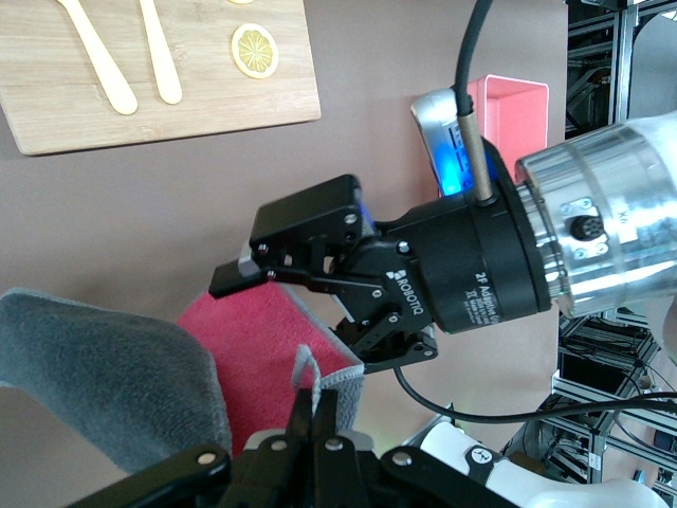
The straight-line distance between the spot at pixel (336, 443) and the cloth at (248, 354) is 11.2 cm.
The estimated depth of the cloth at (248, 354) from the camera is 21.9 cm.
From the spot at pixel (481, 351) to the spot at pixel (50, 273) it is 81.9 cm.
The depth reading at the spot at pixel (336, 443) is 11.7 cm.
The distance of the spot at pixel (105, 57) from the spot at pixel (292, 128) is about 21.4 cm.
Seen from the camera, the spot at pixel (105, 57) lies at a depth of 35.5 cm.
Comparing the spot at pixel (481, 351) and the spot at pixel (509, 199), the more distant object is the spot at pixel (481, 351).
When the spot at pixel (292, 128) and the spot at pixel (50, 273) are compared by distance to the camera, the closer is the spot at pixel (50, 273).
